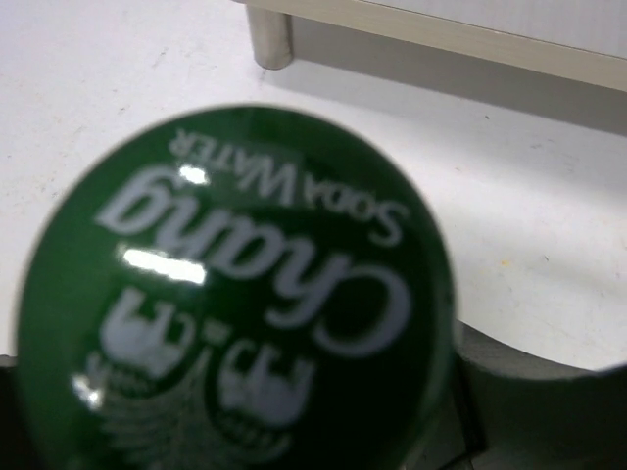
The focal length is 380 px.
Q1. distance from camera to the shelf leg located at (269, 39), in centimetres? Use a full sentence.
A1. The distance from the camera to the shelf leg located at (269, 39) is 21.0 cm.

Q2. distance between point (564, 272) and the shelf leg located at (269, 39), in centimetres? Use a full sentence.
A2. Between point (564, 272) and the shelf leg located at (269, 39), the distance is 19.8 cm.

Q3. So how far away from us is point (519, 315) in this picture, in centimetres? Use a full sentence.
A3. Judging by eye, point (519, 315) is 18.6 cm from the camera.

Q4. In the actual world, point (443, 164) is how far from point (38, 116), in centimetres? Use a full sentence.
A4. The estimated distance from point (38, 116) to point (443, 164) is 23.1 cm.

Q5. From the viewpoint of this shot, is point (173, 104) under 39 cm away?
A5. Yep.

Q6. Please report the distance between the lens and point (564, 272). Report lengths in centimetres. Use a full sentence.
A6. From the lens, point (564, 272) is about 19.3 cm away.

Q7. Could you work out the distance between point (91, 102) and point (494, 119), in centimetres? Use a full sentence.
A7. The distance from point (91, 102) to point (494, 119) is 23.4 cm.

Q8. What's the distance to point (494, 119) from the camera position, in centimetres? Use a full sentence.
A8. The depth of point (494, 119) is 21.9 cm.

